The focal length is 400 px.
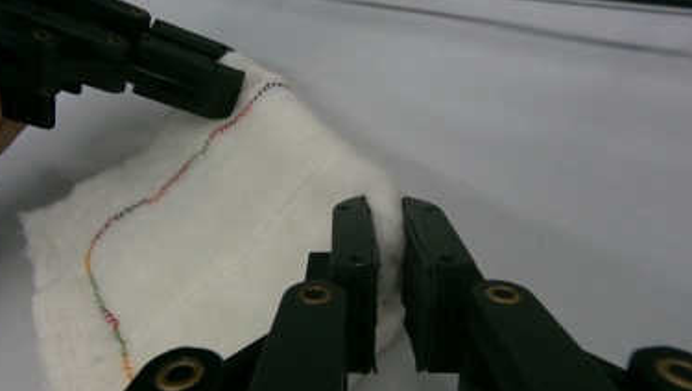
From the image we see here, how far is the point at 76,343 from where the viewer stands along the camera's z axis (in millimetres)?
148

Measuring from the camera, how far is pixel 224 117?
17.7 centimetres

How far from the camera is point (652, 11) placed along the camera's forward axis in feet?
0.517

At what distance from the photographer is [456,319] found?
2.96 inches

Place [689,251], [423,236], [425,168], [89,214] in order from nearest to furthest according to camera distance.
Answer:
[423,236], [689,251], [425,168], [89,214]

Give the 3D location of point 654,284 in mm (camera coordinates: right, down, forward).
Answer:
(84, 24, 107)

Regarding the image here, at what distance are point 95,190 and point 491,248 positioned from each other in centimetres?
18.9

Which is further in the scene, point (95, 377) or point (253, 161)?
point (253, 161)

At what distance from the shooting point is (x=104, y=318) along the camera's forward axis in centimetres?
15.5

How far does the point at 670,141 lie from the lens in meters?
0.127

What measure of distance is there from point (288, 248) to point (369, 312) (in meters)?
0.058

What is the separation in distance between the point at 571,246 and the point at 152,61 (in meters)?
0.159

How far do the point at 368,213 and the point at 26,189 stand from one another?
22.4 cm

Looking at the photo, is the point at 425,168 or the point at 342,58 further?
the point at 342,58

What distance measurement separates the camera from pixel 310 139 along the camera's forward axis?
0.145m

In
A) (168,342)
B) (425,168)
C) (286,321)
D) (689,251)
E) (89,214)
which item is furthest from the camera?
(89,214)

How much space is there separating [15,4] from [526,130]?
0.180 m

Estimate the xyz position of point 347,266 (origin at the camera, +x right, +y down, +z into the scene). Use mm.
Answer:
(0, 13, 73)

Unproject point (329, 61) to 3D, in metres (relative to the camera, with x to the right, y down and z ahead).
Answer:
(-0.008, -0.067, 0.203)

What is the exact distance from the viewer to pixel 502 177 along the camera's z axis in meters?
0.138

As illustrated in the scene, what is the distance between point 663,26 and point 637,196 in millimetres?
78

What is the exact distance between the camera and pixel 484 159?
0.145 metres

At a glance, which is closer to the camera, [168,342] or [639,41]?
[168,342]
